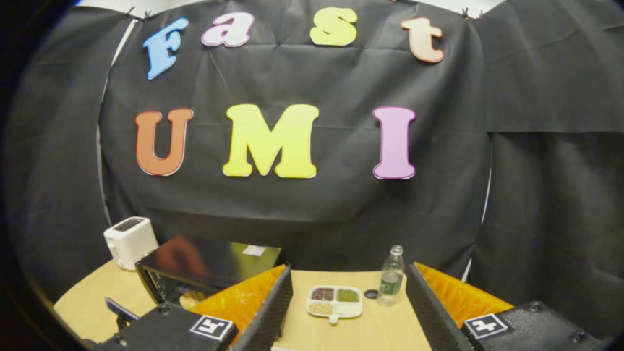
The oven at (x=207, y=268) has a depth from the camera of 18.4 in.
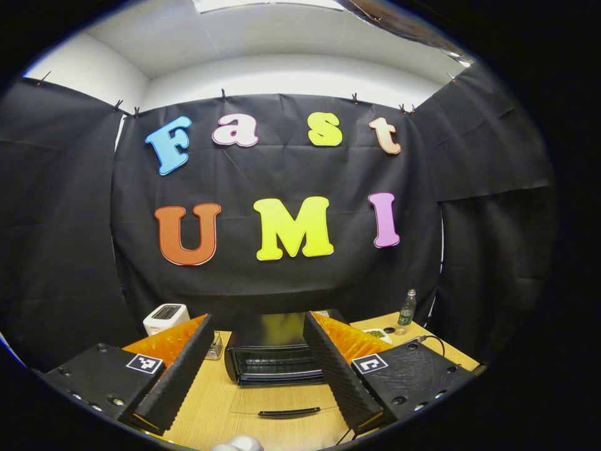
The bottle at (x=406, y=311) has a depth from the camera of 22.1 in.
